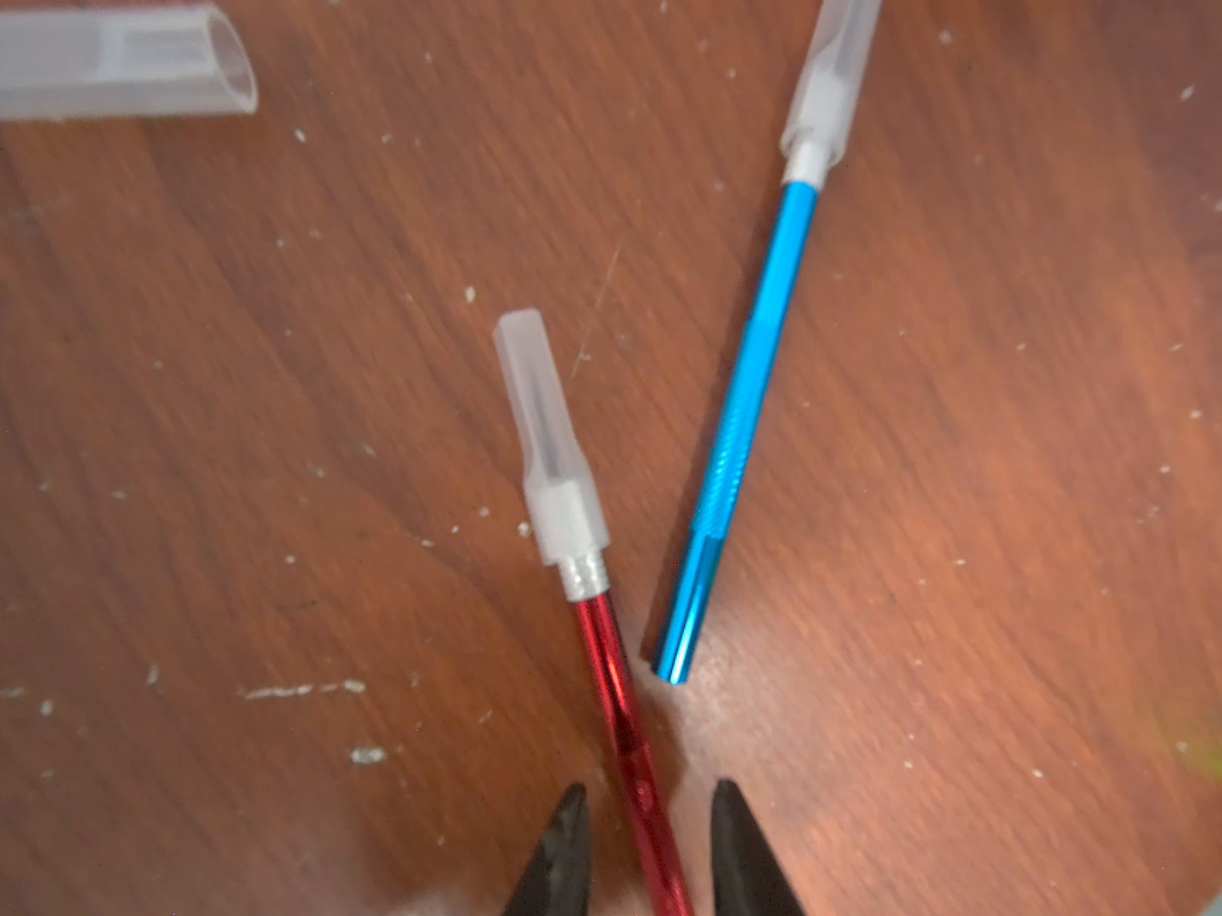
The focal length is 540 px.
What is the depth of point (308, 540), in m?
0.097
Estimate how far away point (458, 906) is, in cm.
10.2
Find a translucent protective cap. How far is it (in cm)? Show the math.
Location: (558, 477)
Edges: (515, 312), (577, 559)
Size in the image = √((577 − 515)² + (559 − 312)²) = 255 px
Actual size ≈ 4.4 cm
Distance from the camera = focal length × actual size / size in the image = 540 × 4.4 / 255 = 9.3 cm
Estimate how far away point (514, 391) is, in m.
0.102
